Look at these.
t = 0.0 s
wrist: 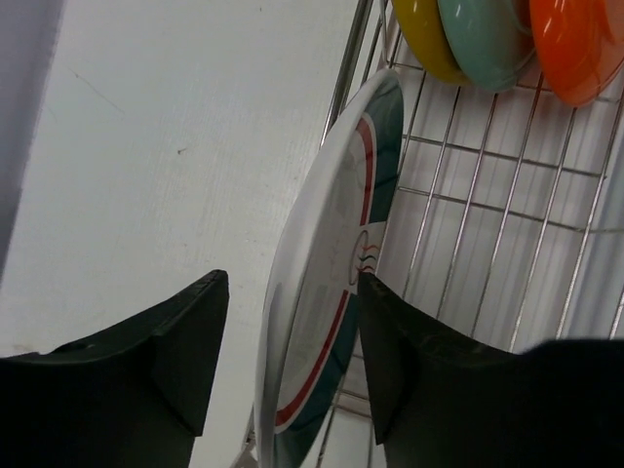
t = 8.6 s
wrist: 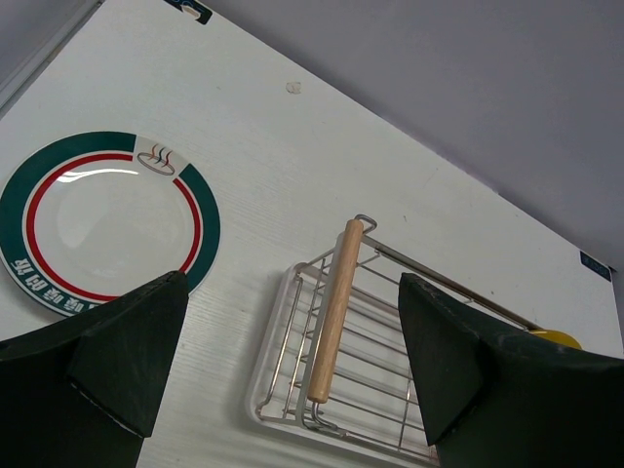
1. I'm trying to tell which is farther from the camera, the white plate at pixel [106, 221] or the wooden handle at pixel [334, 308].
white plate
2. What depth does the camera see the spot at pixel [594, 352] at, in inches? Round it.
29
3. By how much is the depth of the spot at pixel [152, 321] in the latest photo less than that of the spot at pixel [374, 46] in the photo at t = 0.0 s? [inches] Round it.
8
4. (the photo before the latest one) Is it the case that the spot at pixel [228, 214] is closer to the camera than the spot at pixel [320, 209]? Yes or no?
no
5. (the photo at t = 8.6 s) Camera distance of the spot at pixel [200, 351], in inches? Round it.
16
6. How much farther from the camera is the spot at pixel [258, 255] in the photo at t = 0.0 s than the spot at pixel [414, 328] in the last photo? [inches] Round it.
9
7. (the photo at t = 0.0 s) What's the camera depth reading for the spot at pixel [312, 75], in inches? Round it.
13
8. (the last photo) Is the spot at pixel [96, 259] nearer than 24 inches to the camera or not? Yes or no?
yes
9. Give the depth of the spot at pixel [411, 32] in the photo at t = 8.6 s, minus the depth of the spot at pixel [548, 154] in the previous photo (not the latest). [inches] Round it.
10
